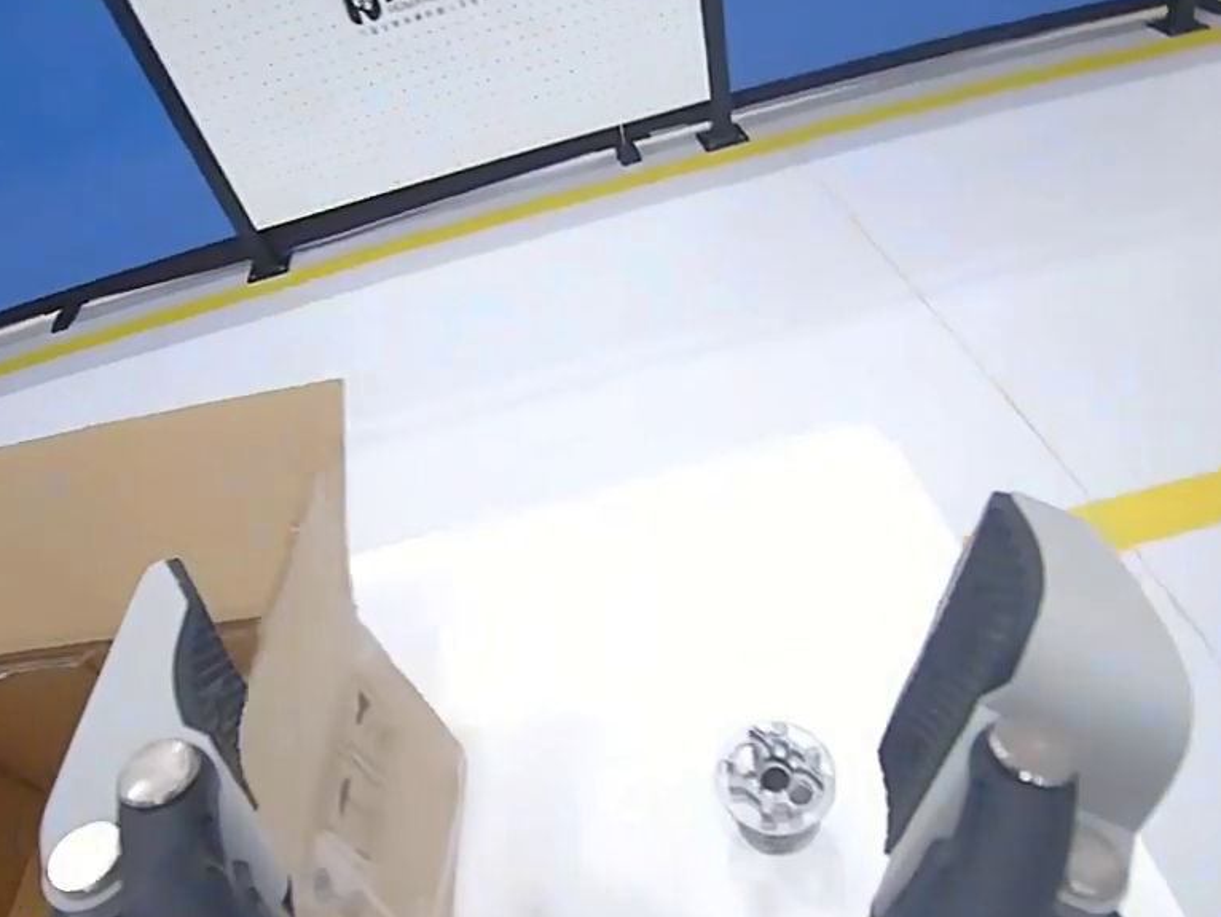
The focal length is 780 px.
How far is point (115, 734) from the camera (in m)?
0.09
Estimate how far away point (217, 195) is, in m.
2.27
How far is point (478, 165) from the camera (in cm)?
235.0
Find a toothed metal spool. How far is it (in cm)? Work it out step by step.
Position in the image: (777, 779)
Opposite edges: (737, 827), (820, 743)
Apparent size = √((820 − 737)² + (827 − 743)²) = 118 px
Actual size ≈ 5.7 cm
Depth = focal length × actual size / apparent size = 780 × 5.7 / 118 = 37.7 cm
